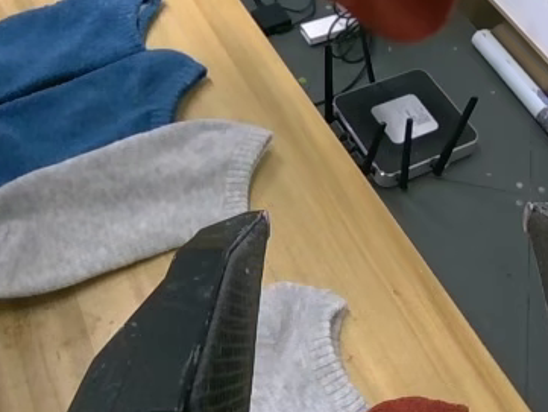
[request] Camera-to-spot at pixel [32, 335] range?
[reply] 33.7 cm
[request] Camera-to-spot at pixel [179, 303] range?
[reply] 7.3 cm
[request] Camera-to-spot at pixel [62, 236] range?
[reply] 36.4 cm
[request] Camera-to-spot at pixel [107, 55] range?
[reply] 44.9 cm
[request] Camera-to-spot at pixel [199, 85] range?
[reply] 42.8 cm
